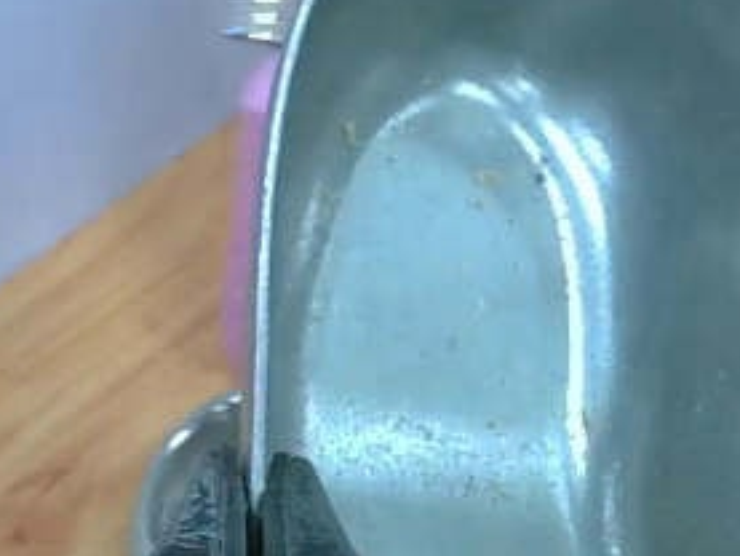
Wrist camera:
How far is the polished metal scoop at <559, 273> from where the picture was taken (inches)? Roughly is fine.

It's 7 in away.

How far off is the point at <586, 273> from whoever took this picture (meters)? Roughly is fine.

0.18 m or so.

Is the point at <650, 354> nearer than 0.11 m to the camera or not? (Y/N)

N

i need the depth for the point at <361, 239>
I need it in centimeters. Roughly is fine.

Depth: 17 cm.

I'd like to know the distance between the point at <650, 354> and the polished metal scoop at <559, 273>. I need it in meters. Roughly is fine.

Somewhere around 0.02 m.

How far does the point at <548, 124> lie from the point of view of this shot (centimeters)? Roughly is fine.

About 18 cm from the camera.

